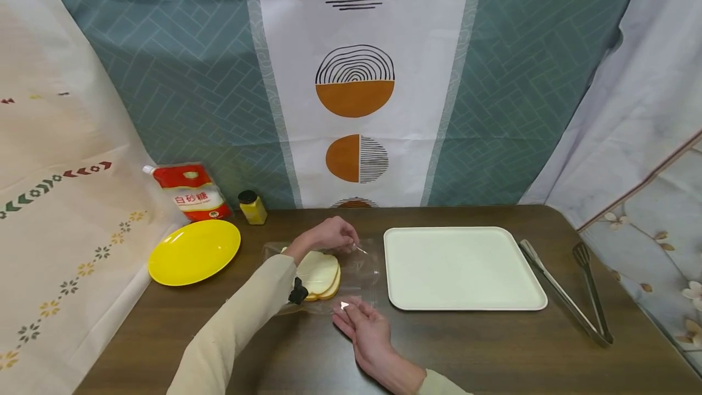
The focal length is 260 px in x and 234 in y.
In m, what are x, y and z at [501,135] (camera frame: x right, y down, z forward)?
(0.326, -0.154, 0.572)

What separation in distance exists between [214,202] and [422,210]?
1.832 feet

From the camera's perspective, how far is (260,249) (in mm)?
652

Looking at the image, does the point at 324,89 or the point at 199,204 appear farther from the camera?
the point at 199,204

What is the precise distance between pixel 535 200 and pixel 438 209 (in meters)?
0.254

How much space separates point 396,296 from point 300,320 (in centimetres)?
19.2

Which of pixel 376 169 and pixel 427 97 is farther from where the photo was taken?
pixel 376 169

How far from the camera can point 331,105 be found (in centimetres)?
52.1

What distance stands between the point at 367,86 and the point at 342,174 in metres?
0.238

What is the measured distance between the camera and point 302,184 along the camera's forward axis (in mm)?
673

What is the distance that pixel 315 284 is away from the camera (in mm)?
522

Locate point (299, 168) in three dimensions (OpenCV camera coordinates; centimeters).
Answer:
(-13.6, -8.1, 63.4)

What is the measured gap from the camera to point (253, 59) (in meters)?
0.420

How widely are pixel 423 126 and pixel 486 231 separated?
0.311 meters

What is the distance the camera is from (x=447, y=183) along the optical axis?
0.672 metres

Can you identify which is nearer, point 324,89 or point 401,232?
point 324,89

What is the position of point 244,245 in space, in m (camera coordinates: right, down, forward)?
(-0.278, 0.132, 0.651)

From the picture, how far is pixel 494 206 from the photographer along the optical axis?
28.54 inches

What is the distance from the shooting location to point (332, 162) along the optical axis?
0.635 m

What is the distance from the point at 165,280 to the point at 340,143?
0.513 m

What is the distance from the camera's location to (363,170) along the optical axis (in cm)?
65.0
